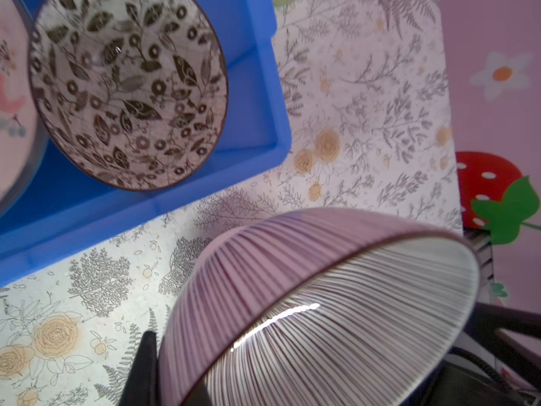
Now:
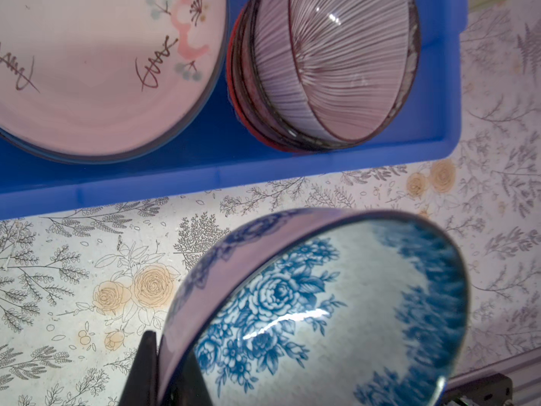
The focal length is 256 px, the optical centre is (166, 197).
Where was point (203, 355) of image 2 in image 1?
out of view
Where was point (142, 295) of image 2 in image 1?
[46, 347]
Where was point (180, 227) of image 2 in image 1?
[70, 271]
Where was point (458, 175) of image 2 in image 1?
[342, 141]
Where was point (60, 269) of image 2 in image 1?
out of view
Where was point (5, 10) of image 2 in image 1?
out of view
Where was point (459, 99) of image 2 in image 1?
[282, 105]
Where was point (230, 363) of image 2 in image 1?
out of view
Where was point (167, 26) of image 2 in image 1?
out of view
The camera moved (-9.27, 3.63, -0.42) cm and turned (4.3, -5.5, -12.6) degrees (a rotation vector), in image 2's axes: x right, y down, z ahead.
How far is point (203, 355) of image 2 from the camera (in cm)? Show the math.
Same point in image 1: out of view, so can't triangulate
Depth by eye ≈ 12.0 cm
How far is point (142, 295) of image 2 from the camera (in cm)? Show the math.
Same point in image 1: (46, 347)
Lens distortion: small, but non-square pixels can throw off triangulation
Depth by eye ≈ 24.1 cm
